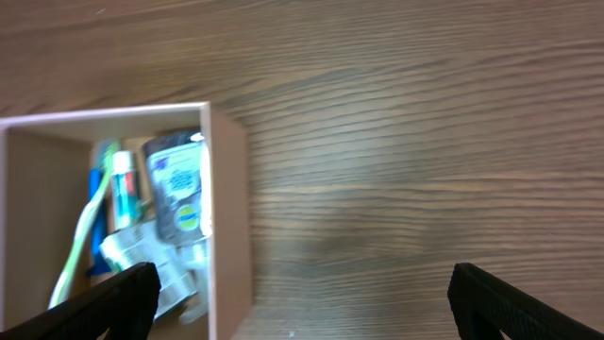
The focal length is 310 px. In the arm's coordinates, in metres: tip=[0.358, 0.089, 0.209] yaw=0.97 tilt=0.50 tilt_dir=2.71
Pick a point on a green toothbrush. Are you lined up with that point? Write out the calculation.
Green toothbrush: at (61, 289)
Going straight down, the gripper lands at: (320, 216)
Gap right in the picture: about -0.240 m
Gap up in the picture: about -0.066 m
Picture right, in the arm's axes = (cos(yaw), sin(yaw)) = (cos(0.97), sin(0.97)) = (0.565, 0.825)
Picture up, in the arm's axes = (-sin(yaw), cos(yaw)) = (-0.825, 0.565)
Move = gap right * picture right + gap up * picture up = -0.240 * (0.565, 0.825) + (-0.066) * (-0.825, 0.565) = (-0.081, -0.235) m
Target = tip + move = (0.358, 0.089) + (-0.081, -0.235) = (0.277, -0.146) m
Length of the move = sqrt((-0.081)^2 + (-0.235)^2) = 0.249 m
Lined up (within 0.02 m)? 0.249 >= 0.02, so no
